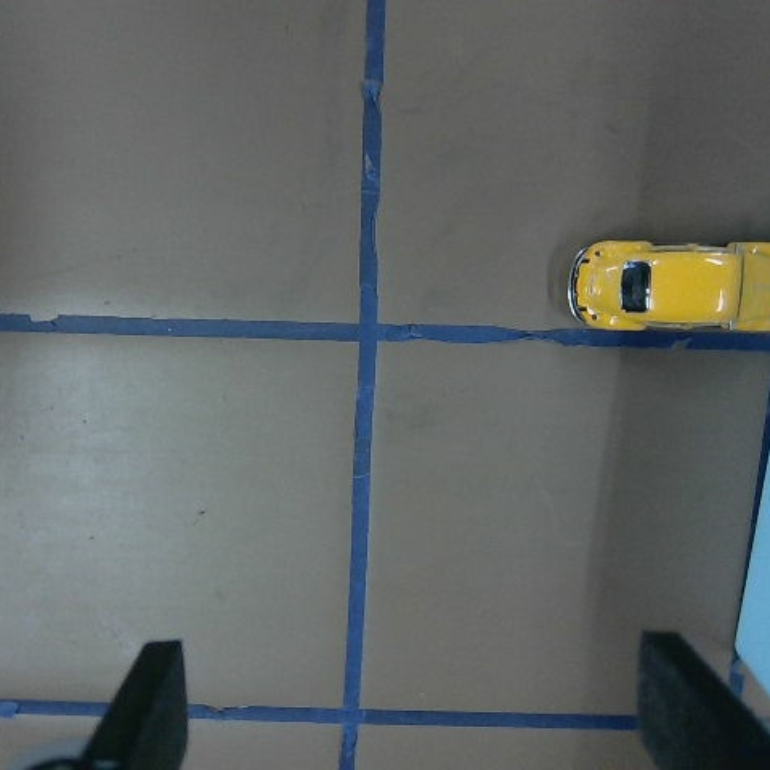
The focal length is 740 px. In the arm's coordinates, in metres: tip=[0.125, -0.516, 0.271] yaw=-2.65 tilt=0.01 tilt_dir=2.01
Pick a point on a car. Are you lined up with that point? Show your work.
Car: at (628, 284)
Spot straight below the gripper: (374, 435)
Error right in the image ≈ 0.133 m
Error up in the image ≈ 0.084 m
Image right, in the arm's axes = (cos(yaw), sin(yaw)) = (cos(-2.65), sin(-2.65)) = (-0.882, -0.472)
Image up, in the arm's axes = (-sin(yaw), cos(yaw)) = (0.472, -0.882)
Move = error right * image right + error up * image up = 0.133 * (-0.882, -0.472) + 0.084 * (0.472, -0.882) = (-0.078, -0.137) m
Target = tip + move = (0.125, -0.516) + (-0.078, -0.137) = (0.047, -0.653) m
Distance to move = sqrt((-0.078)^2 + (-0.137)^2) = 0.158 m
Lined up (within 0.02 m)? 0.158 >= 0.02, so no
